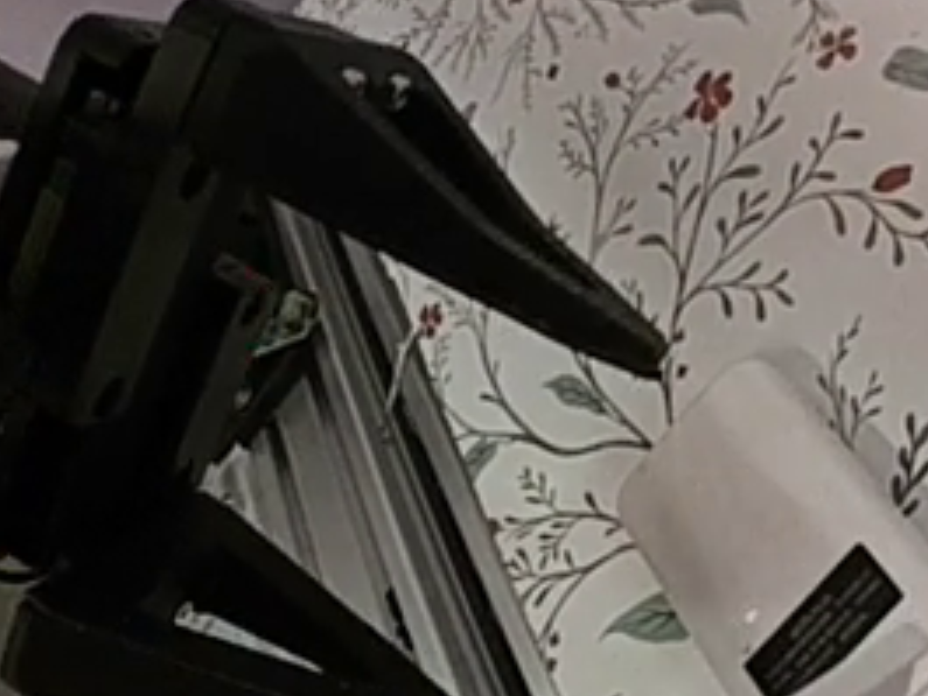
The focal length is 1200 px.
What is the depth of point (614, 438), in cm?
33.0
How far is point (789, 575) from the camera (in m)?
0.250
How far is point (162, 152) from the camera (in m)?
0.165
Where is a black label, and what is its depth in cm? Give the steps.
Position in the image: (856, 592)
Endpoints: (762, 691), (883, 570)
Span in pixels = √((883 − 762)² + (691 − 570)²) = 171 px
True span ≈ 3.6 cm
Distance = focal length × true span / span in pixels = 1200 × 3.6 / 171 = 25.3 cm
